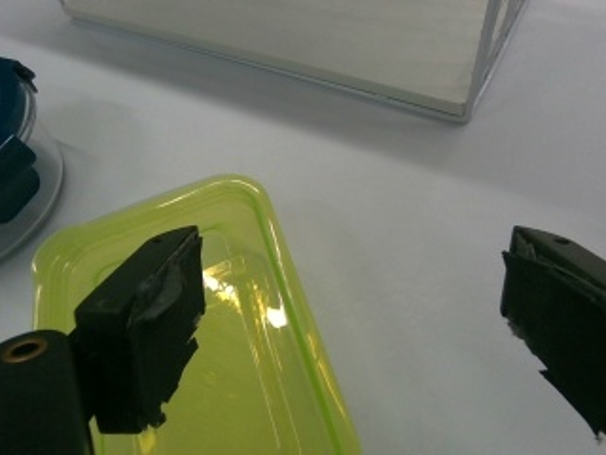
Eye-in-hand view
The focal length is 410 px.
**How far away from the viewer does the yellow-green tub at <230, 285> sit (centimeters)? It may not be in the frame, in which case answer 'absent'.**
Approximately 22.2 cm.

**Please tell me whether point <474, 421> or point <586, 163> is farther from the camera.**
Point <586, 163> is further.

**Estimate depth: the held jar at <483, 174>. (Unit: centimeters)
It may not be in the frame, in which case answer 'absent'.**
absent

